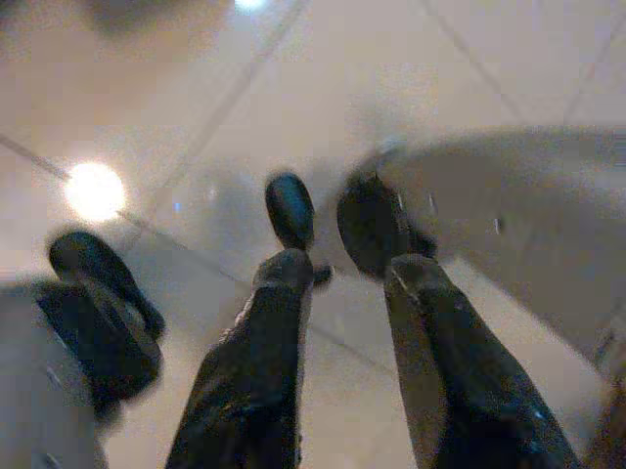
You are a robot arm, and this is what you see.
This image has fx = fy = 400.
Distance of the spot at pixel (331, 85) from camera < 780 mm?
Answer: yes
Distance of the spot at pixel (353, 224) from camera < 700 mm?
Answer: yes
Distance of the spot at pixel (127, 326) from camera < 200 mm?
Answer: no
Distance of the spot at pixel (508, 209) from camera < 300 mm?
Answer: yes
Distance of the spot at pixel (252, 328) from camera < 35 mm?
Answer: no
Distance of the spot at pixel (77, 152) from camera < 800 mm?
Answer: yes
